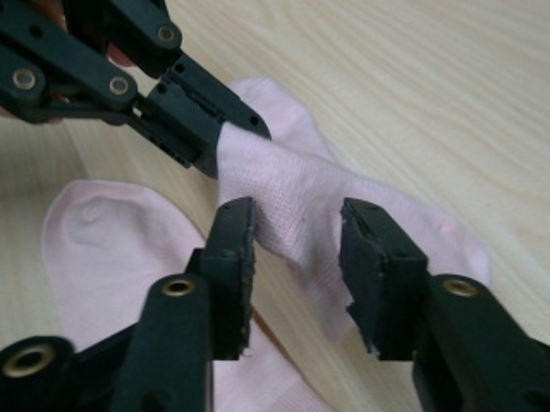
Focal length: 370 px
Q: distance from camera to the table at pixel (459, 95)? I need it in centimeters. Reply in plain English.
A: The table at pixel (459, 95) has a depth from the camera of 21.5 centimeters.
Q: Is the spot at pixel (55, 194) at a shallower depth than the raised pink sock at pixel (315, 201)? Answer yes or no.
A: no
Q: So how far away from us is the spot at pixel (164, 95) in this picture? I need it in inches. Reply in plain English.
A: Measured from the camera, the spot at pixel (164, 95) is 4.6 inches away.
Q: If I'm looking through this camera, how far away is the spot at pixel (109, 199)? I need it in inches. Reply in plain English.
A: The spot at pixel (109, 199) appears at a camera distance of 7.9 inches.
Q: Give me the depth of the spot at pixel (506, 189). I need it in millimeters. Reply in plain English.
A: The estimated depth of the spot at pixel (506, 189) from the camera is 183 millimeters.
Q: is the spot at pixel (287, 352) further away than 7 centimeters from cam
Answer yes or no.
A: yes
